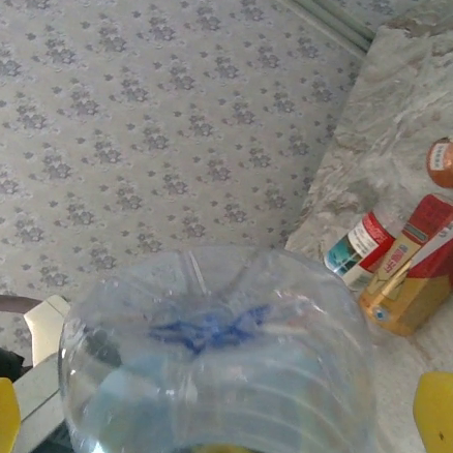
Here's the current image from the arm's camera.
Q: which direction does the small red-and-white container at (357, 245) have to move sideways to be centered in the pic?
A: left
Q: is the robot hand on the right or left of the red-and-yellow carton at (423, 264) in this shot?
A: left
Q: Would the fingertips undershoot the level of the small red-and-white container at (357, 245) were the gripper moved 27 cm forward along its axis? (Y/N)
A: Y
